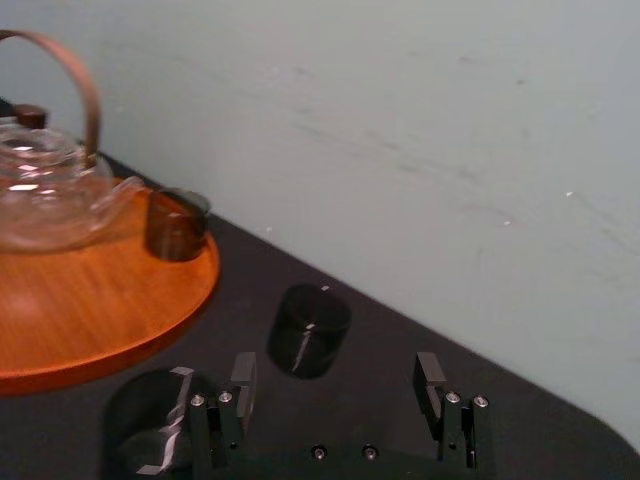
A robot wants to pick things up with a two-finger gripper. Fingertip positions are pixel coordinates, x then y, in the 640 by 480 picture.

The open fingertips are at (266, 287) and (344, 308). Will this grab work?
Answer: No

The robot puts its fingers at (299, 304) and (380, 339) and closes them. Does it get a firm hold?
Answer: No

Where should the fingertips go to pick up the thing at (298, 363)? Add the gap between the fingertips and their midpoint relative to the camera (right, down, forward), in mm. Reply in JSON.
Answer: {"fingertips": [[266, 311], [351, 346]], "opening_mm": 86, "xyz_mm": [-12, 77, 368]}

